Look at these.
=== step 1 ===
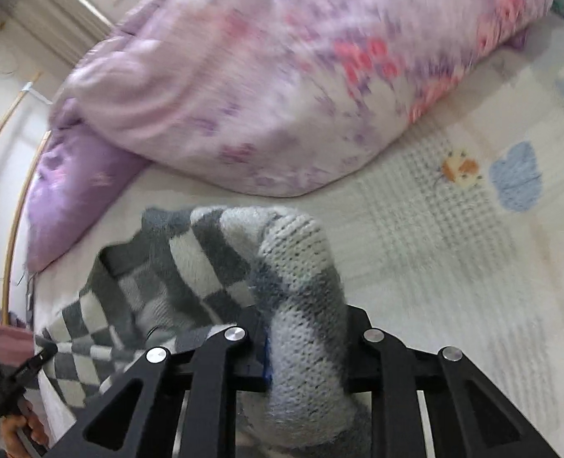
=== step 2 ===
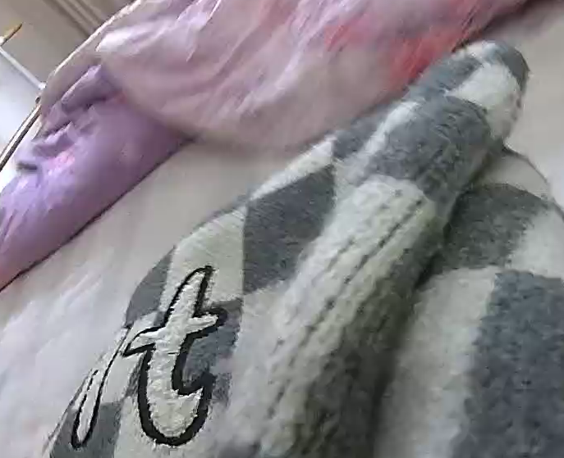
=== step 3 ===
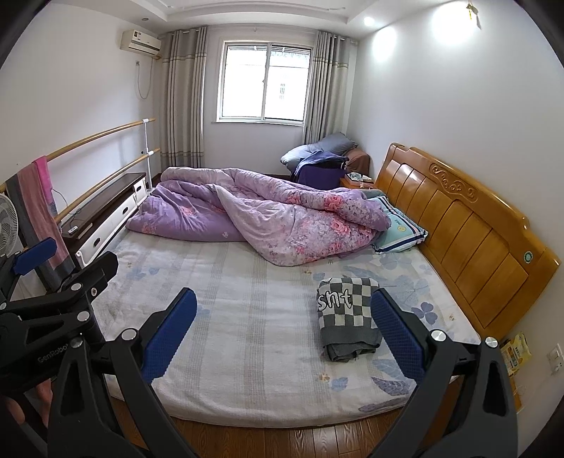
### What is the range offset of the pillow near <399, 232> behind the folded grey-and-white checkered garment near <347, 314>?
50.4 cm

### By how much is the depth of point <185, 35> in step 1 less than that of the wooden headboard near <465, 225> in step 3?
63.4 cm

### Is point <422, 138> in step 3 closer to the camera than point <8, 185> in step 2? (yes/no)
no

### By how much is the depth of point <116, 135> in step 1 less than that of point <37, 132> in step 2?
107.9 cm

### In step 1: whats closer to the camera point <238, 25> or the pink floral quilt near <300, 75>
the pink floral quilt near <300, 75>

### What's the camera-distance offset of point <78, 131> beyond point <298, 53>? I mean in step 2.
50.3 cm

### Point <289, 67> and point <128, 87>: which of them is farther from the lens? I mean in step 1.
point <128, 87>

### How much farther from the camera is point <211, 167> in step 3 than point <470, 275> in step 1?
322.6 cm

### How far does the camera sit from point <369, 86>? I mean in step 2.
51.3 cm

